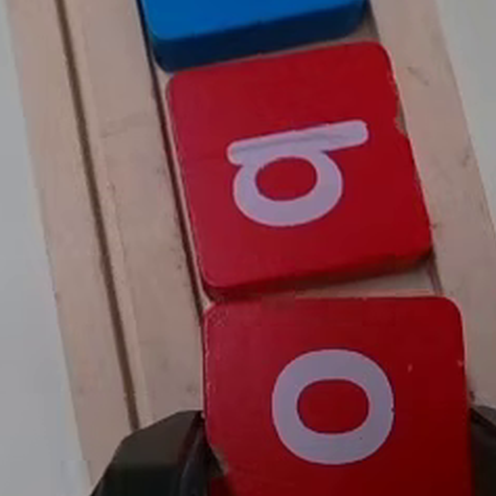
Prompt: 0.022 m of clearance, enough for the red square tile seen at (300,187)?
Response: Nope.

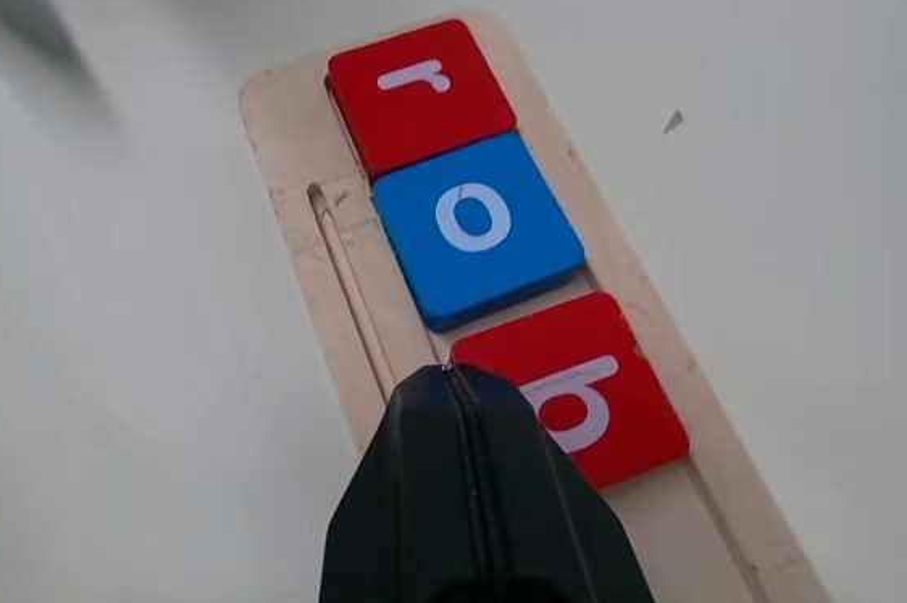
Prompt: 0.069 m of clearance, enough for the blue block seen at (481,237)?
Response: Yep.

